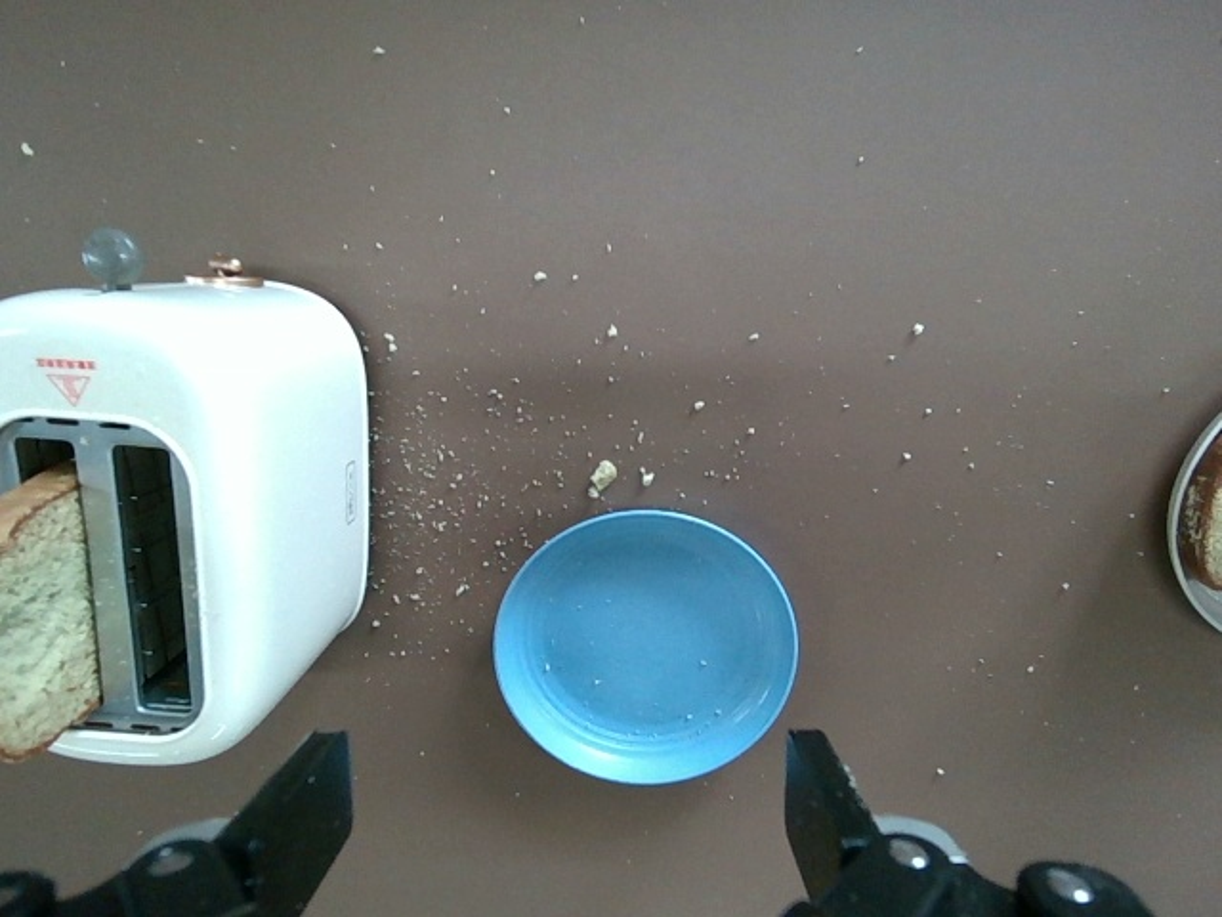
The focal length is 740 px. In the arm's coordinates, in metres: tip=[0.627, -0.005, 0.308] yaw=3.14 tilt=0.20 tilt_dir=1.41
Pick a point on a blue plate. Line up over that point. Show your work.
Blue plate: at (646, 635)
Going straight down, the gripper lands at: (615, 424)
Offset right in the image ≈ 0.018 m
Offset up in the image ≈ -0.143 m
Image right, in the arm's axes = (cos(yaw), sin(yaw)) = (cos(3.14), sin(3.14)) = (-1.000, 0.002)
Image up, in the arm's axes = (-sin(yaw), cos(yaw)) = (-0.002, -1.000)
Move = offset right · image right + offset up · image up = 0.018 · (-1.000, 0.002) + (-0.143) · (-0.002, -1.000) = (-0.018, 0.143) m
New position = tip + move = (0.627, -0.005) + (-0.018, 0.143) = (0.609, 0.138) m
Length of the move = √((-0.018)² + 0.143²) = 0.144 m
Lined up already (within 0.02 m)? 0.144 ≥ 0.02, so no
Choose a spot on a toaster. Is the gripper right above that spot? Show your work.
Toaster: at (201, 400)
Going straight down, the gripper lands at: (615, 424)
Offset right in the image ≈ -0.166 m
Offset up in the image ≈ 0.050 m
Image right, in the arm's axes = (cos(yaw), sin(yaw)) = (cos(3.14), sin(3.14)) = (-1.000, 0.002)
Image up, in the arm's axes = (-sin(yaw), cos(yaw)) = (-0.002, -1.000)
Move = offset right · image right + offset up · image up = -0.166 · (-1.000, 0.002) + 0.050 · (-0.002, -1.000) = (0.166, -0.050) m
New position = tip + move = (0.627, -0.005) + (0.166, -0.050) = (0.793, -0.055) m
Length of the move = √(0.166² + (-0.050)²) = 0.173 m
Lined up (within 0.02 m)? 0.173 ≥ 0.02, so no
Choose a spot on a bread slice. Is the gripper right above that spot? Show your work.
Bread slice: at (48, 640)
Going straight down, the gripper lands at: (615, 424)
Offset right in the image ≈ -0.237 m
Offset up in the image ≈ -0.048 m
Image right, in the arm's axes = (cos(yaw), sin(yaw)) = (cos(3.14), sin(3.14)) = (-1.000, 0.002)
Image up, in the arm's axes = (-sin(yaw), cos(yaw)) = (-0.002, -1.000)
Move = offset right · image right + offset up · image up = -0.237 · (-1.000, 0.002) + (-0.048) · (-0.002, -1.000) = (0.237, 0.048) m
New position = tip + move = (0.627, -0.005) + (0.237, 0.048) = (0.864, 0.043) m
Length of the move = √(0.237² + 0.048²) = 0.242 m
Lined up (within 0.02 m)? 0.242 ≥ 0.02, so no
